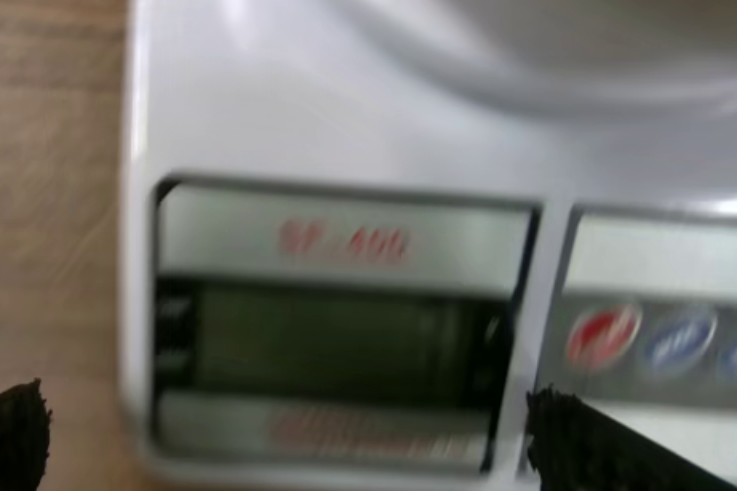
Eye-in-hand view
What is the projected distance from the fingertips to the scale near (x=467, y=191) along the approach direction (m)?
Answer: 0.014 metres more.
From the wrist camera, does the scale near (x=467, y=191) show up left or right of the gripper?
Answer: Hmm, right.
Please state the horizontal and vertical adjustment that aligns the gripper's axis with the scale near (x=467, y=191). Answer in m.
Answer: It's 0.030 metres right and 0.039 metres up.
